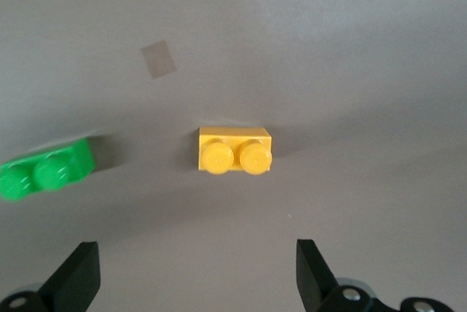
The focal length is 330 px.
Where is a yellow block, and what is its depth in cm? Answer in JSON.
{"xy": [228, 149], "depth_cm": 27.2}
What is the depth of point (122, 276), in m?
0.334
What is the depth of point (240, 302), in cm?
34.8
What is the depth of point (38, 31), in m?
0.290
